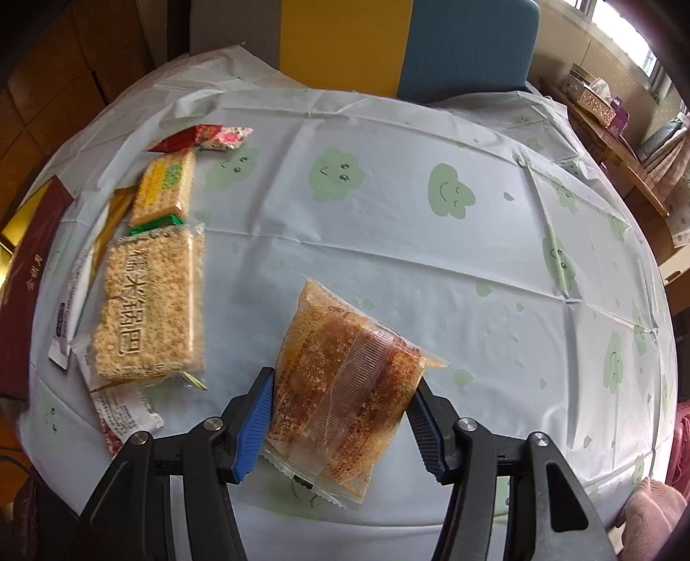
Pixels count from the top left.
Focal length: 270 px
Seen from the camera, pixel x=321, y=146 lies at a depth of 8.3 in.
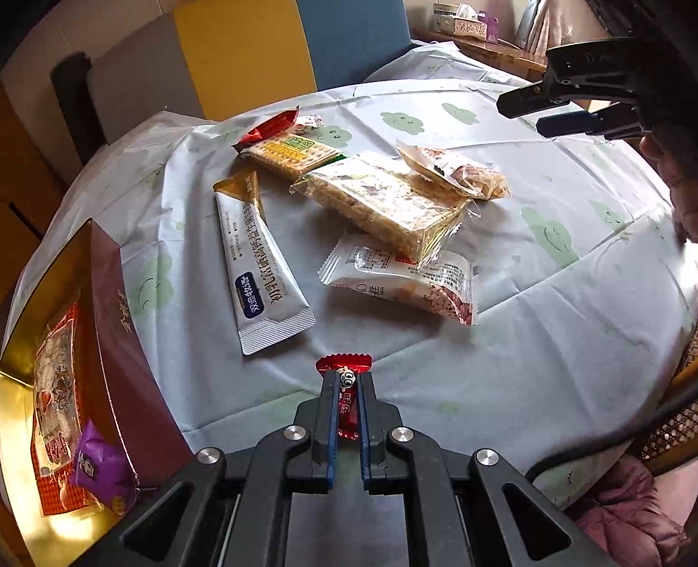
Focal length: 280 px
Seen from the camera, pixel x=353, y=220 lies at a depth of 6.9 in.
